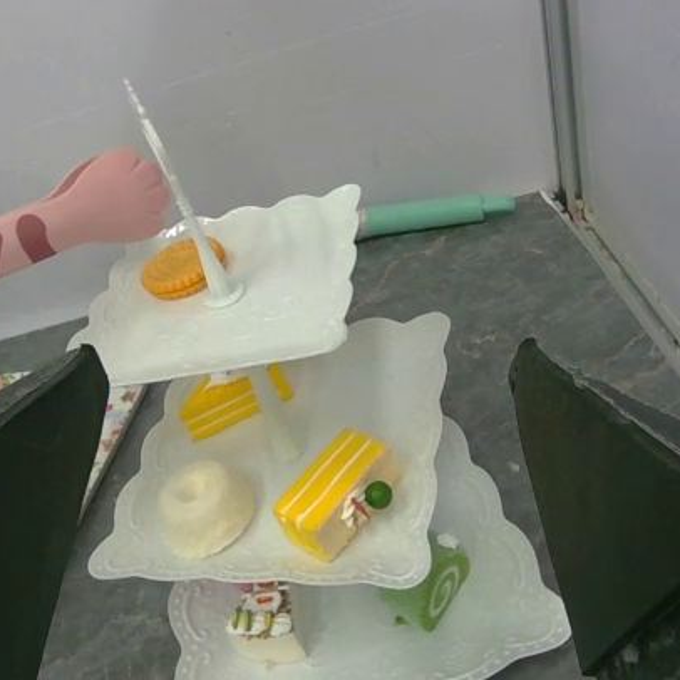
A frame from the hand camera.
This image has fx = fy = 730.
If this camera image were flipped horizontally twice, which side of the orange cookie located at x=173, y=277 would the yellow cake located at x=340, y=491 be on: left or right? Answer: Right.
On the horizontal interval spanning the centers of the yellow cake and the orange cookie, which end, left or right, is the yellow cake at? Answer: Right.
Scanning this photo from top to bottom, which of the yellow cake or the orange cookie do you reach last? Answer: The yellow cake.
